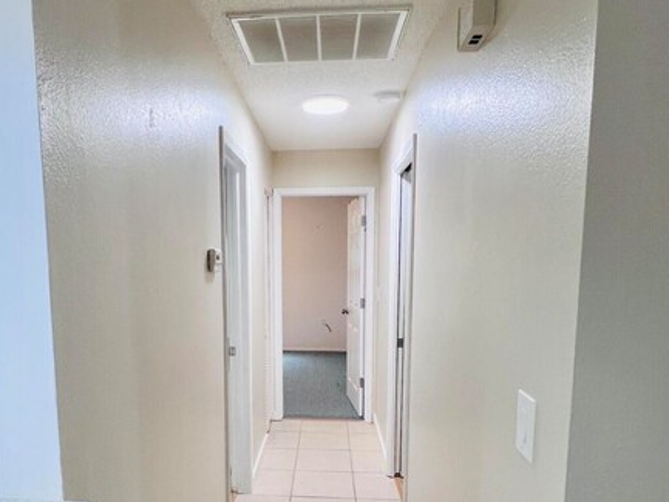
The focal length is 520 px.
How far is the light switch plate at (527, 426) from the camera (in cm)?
112.3
